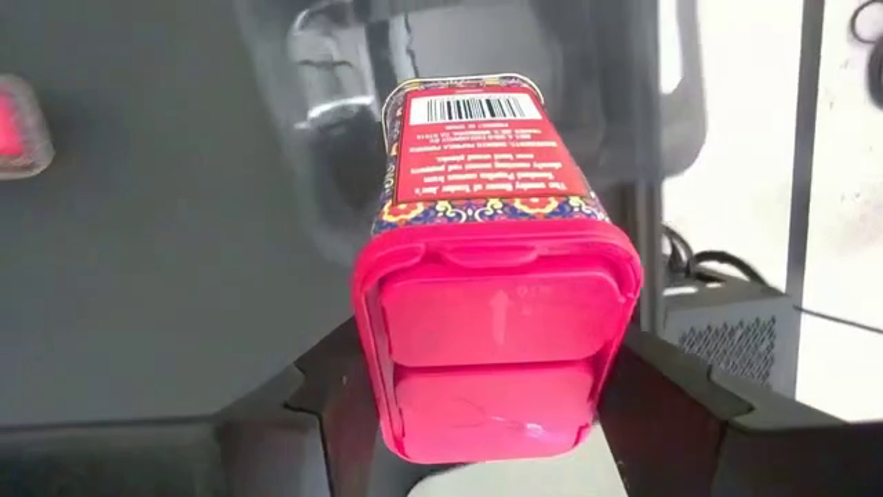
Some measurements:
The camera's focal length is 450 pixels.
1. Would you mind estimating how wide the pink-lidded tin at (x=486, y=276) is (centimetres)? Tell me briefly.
Close to 4.5 cm.
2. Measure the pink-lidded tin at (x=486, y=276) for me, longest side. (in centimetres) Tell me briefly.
Probably 9.9 cm.
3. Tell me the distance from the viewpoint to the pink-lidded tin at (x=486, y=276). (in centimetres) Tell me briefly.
The depth is 7.0 cm.
